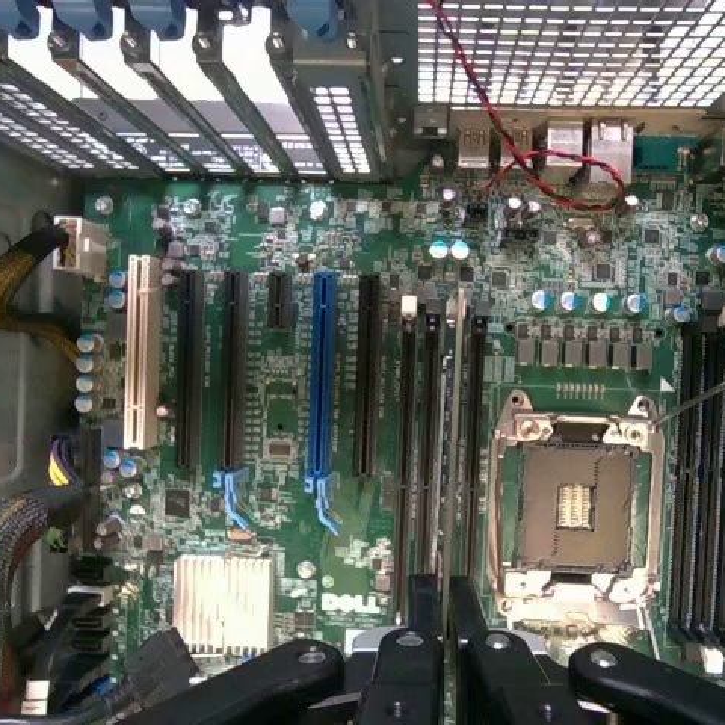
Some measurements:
From the image, the width of the CPU socket at [576, 506] is estimated at 7.8 cm.
From where the picture was taken, the CPU socket at [576, 506] is about 26.8 cm away.
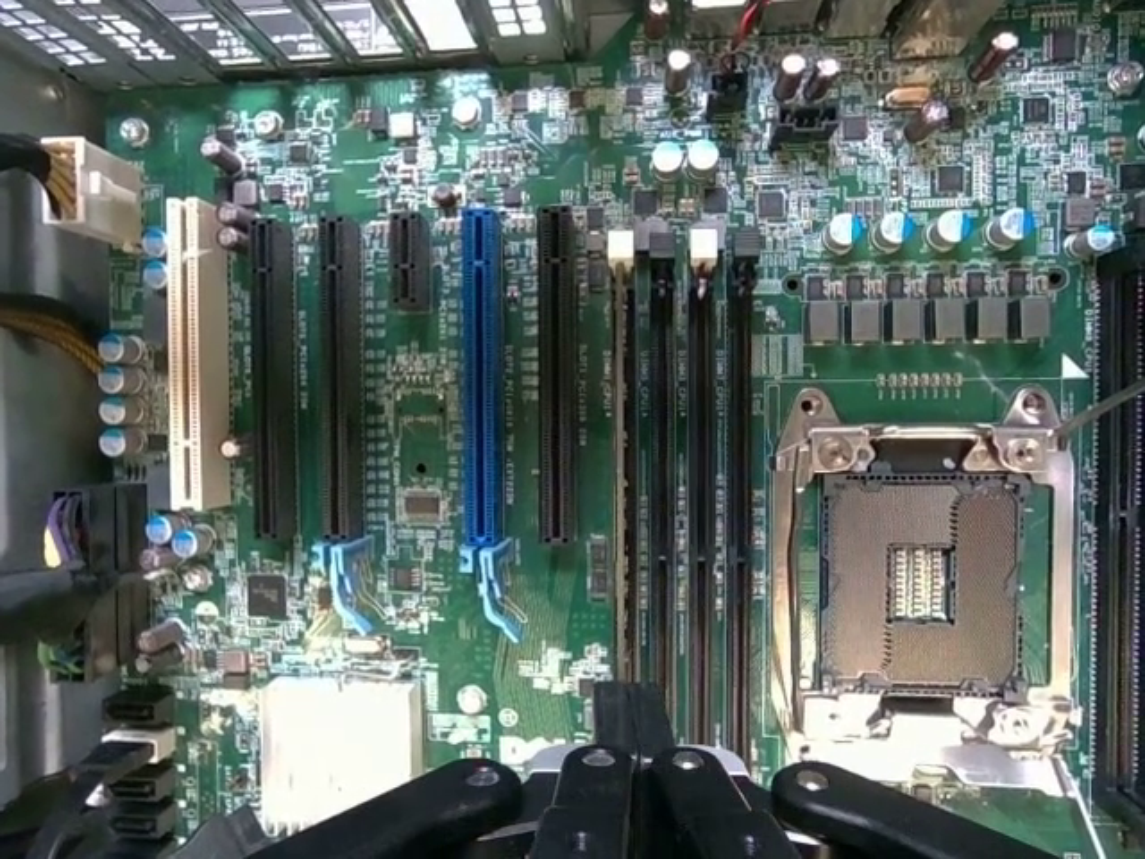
From the image, the width of the processor socket at [922, 573] is estimated at 7.8 cm.
From where the picture was taken, the processor socket at [922, 573] is about 18.5 cm away.
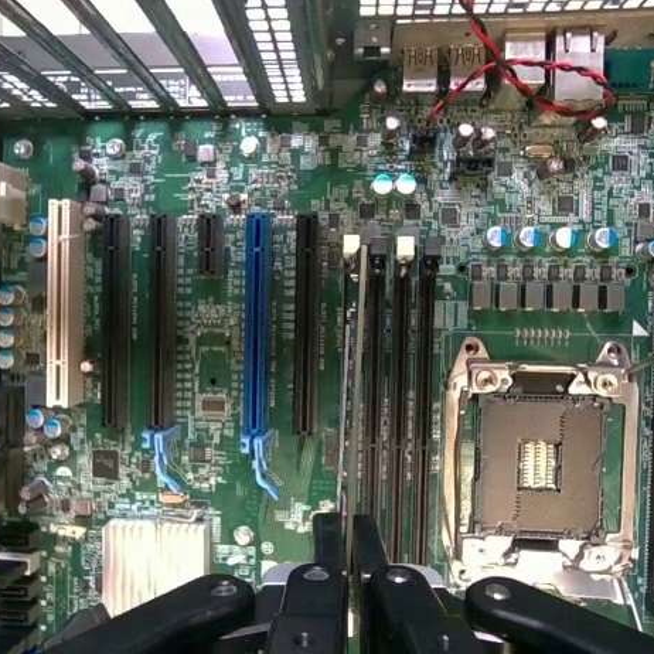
From the image, the width of the bare CPU socket at [542, 456] is estimated at 4.8 cm.
From where the picture was taken, the bare CPU socket at [542, 456] is about 22.6 cm away.
